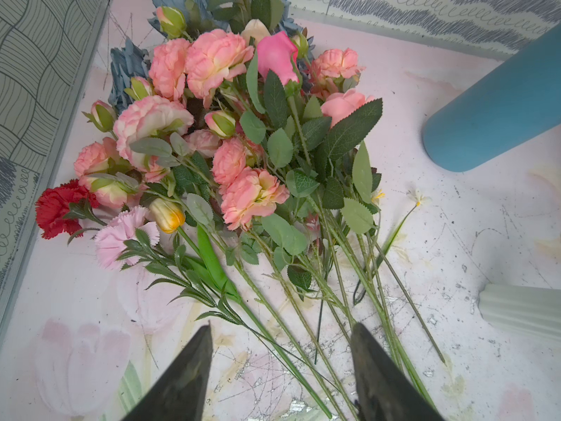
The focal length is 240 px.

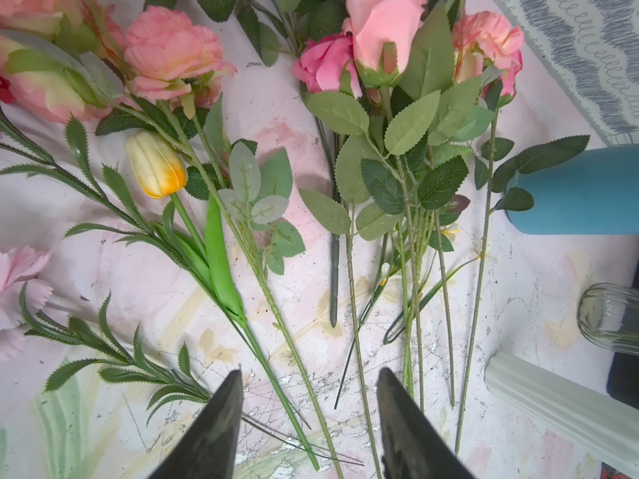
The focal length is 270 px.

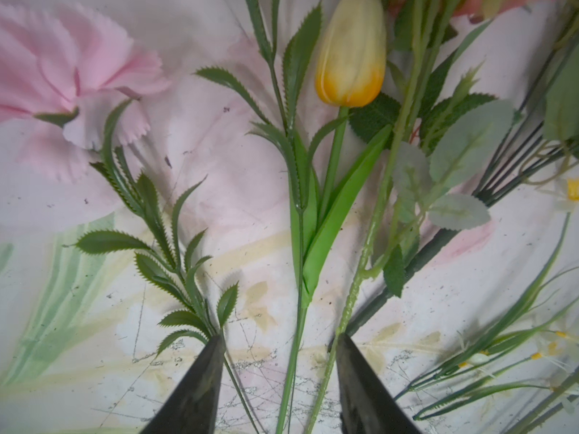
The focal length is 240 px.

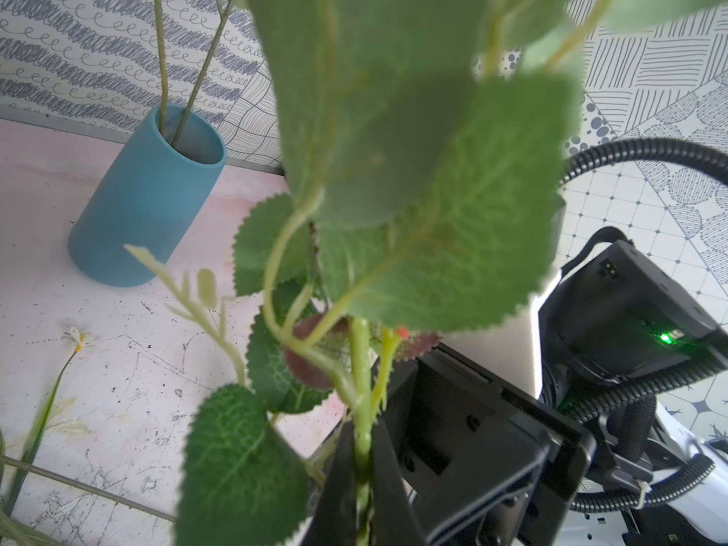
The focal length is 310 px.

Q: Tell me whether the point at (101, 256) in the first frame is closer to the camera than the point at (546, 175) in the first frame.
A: Yes
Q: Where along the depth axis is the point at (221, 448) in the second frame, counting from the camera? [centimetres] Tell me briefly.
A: Depth: 7.3 cm.
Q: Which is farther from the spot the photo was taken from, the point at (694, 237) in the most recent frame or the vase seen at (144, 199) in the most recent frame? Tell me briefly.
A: The point at (694, 237) in the most recent frame is the farther one.
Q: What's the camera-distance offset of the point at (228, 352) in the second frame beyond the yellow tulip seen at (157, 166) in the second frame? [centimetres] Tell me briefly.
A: Just about 6.1 cm.
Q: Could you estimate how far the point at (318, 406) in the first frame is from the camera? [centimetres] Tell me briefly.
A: About 29.5 cm.
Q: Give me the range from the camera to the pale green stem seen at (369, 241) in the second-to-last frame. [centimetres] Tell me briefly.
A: Close to 14.5 cm.
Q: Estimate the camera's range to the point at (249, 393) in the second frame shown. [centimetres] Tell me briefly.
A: Depth: 25.0 cm.
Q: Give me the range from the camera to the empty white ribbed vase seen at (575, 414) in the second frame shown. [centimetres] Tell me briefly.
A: It's roughly 29.8 cm from the lens.
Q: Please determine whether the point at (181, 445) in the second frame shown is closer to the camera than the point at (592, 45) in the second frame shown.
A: Yes
